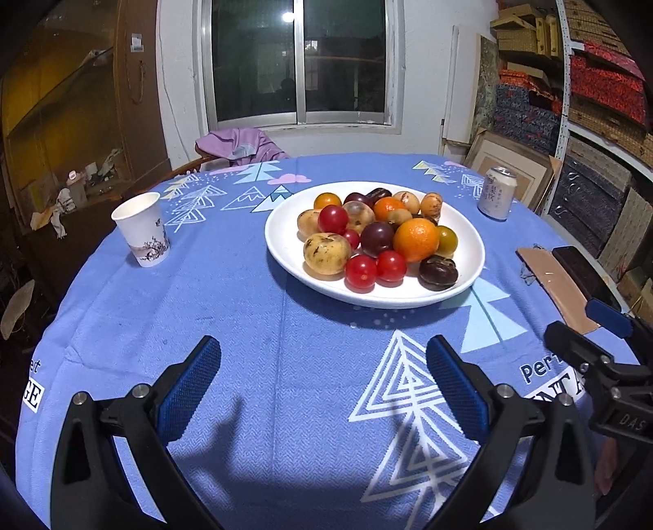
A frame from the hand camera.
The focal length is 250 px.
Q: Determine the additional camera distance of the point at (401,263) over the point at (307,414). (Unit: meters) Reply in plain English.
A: The point at (401,263) is farther from the camera than the point at (307,414) by 0.076 m.
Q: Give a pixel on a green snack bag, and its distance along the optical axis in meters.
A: There isn't a green snack bag in this view.
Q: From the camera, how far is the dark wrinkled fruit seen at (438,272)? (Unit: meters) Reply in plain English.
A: Relative to the camera, the dark wrinkled fruit seen at (438,272) sits at a depth of 0.220 m.
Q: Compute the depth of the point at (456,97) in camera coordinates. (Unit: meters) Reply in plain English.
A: The point at (456,97) appears at a camera distance of 1.113 m.
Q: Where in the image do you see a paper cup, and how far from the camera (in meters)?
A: (142,230), 0.248 m
